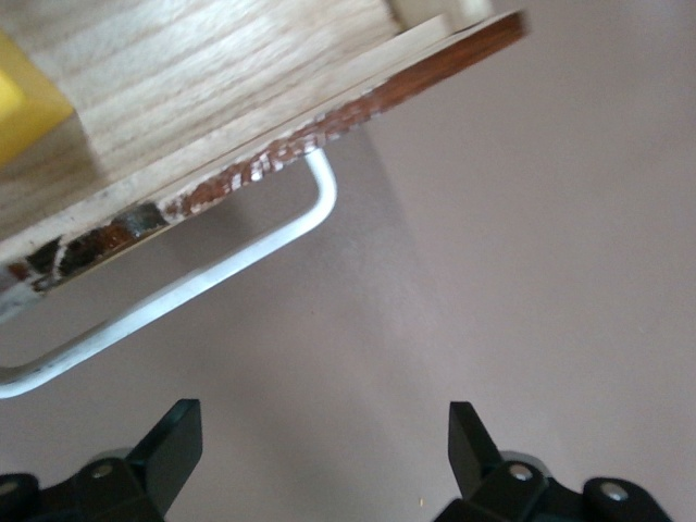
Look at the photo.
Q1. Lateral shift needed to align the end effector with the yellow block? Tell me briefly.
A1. Roughly 10.7 cm left for the yellow block.

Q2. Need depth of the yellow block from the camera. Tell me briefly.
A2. Somewhere near 15.4 cm.

